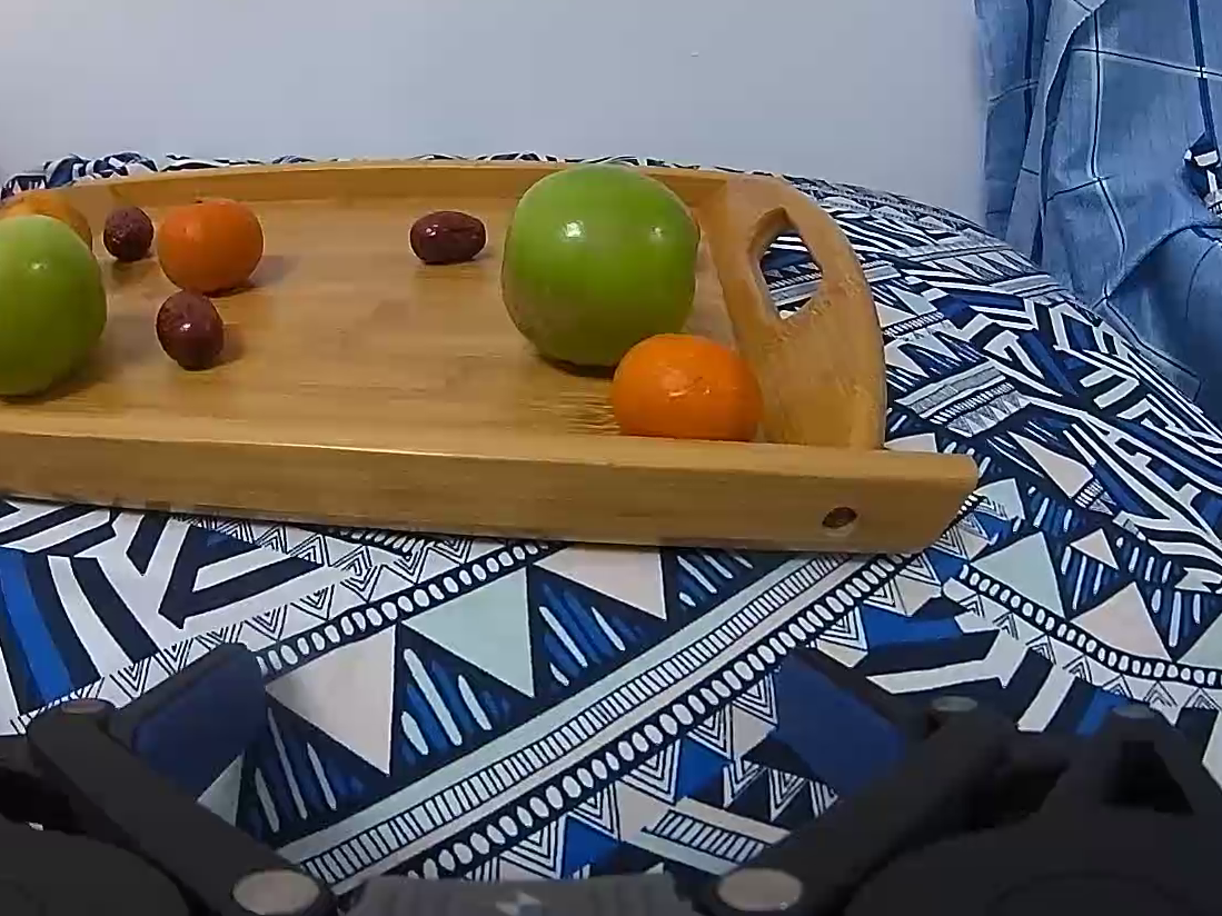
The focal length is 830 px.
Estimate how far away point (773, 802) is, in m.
0.138
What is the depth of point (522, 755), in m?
0.147
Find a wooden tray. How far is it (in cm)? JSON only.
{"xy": [379, 395], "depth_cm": 23.2}
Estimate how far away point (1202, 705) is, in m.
0.142
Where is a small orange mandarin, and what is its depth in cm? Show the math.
Pixel: (676, 385)
Opposite edges: (612, 384), (758, 389)
Apparent span = √((758 - 612)² + (389 - 384)²) = 146 px
Real span ≈ 3.4 cm
Distance = focal length × real span / apparent span = 830 × 3.4 / 146 = 19.3 cm
